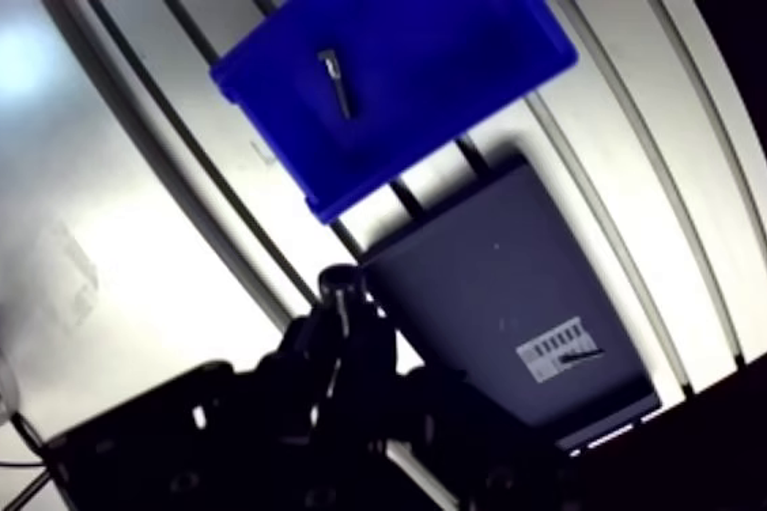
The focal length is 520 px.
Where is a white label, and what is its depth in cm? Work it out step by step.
Pixel: (566, 341)
Edges: (527, 366), (588, 334)
Apparent size = √((588 − 527)² + (366 − 334)²) = 69 px
True size ≈ 5.0 cm
Depth = focal length × true size ÷ apparent size = 520 × 5.0 ÷ 69 = 37.7 cm
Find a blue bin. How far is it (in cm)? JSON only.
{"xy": [439, 57], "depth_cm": 28.9}
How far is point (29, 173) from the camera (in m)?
0.320
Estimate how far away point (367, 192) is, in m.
0.256
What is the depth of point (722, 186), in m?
0.311
